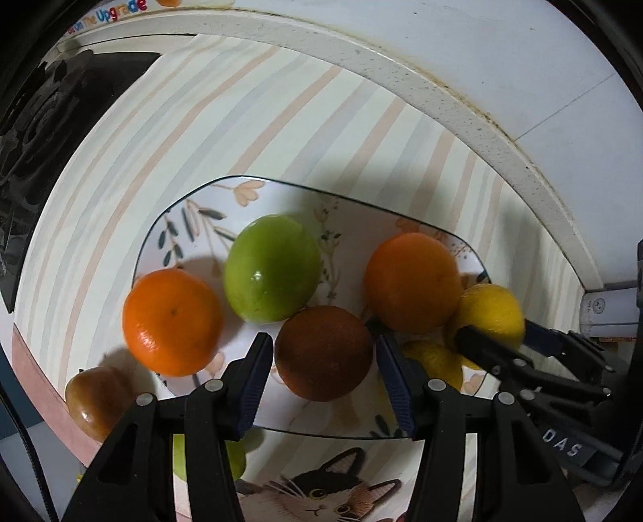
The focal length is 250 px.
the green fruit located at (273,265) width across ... 2 inches
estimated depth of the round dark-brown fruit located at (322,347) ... 4 inches
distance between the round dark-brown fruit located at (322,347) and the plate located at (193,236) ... 5 inches
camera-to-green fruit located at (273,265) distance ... 5 inches
